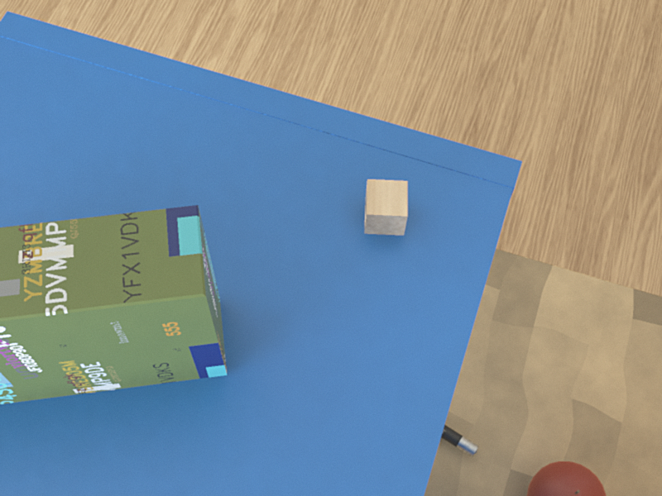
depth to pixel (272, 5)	207.4 cm
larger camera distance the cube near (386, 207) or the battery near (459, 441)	The battery
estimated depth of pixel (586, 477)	90.5 cm
